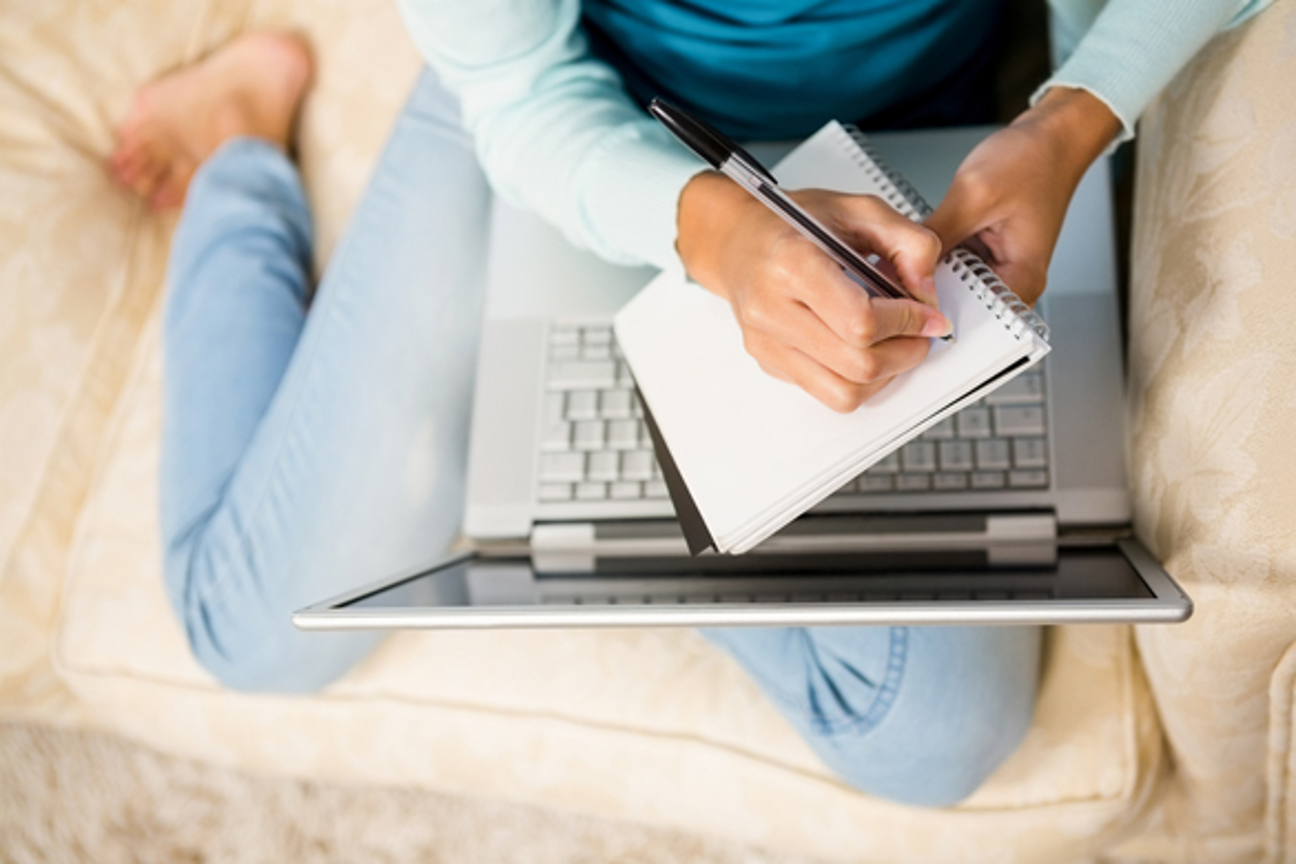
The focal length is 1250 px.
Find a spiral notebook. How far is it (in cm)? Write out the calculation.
Position in the image: (778, 424)
Endpoints: (663, 464), (982, 264)
Apparent size = √((982 − 663)² + (464 − 264)²) = 377 px
True size ≈ 16.1 cm
Depth = focal length × true size ÷ apparent size = 1250 × 16.1 ÷ 377 = 53.4 cm
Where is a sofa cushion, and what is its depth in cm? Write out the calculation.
Position in the image: (579, 712)
Endpoints: (65, 623), (1137, 800)
Apparent size = √((1137 − 65)² + (800 − 623)²) = 1087 px
True size ≈ 71.0 cm
Depth = focal length × true size ÷ apparent size = 1250 × 71.0 ÷ 1087 = 81.6 cm
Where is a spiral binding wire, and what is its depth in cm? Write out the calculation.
Position in the image: (958, 255)
Endpoints: (842, 127), (1044, 340)
Apparent size = √((1044 − 842)² + (340 − 127)²) = 294 px
True size ≈ 11.8 cm
Depth = focal length × true size ÷ apparent size = 1250 × 11.8 ÷ 294 = 50.2 cm
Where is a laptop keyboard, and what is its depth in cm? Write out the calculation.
Position in the image: (632, 470)
Endpoints: (543, 422), (1044, 453)
Apparent size = √((1044 − 543)² + (453 − 422)²) = 502 px
True size ≈ 26.7 cm
Depth = focal length × true size ÷ apparent size = 1250 × 26.7 ÷ 502 = 66.5 cm
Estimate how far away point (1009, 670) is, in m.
0.72
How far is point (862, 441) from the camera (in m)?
0.50
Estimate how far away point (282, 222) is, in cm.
91.0
